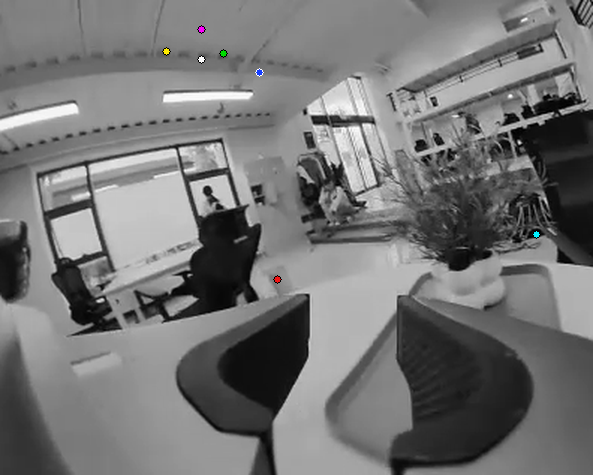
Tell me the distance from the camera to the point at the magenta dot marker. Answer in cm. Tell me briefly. Depth: 170 centimetres.
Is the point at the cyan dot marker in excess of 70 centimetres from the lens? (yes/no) Yes.
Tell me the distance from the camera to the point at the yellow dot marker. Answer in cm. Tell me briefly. Roughly 188 centimetres from the viewpoint.
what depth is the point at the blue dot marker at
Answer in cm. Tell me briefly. 257 centimetres or so.
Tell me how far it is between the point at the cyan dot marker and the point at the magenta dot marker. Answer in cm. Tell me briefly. 378 centimetres
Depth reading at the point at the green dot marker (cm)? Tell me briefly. 221 centimetres.
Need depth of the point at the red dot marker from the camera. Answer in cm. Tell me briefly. Close to 246 centimetres.
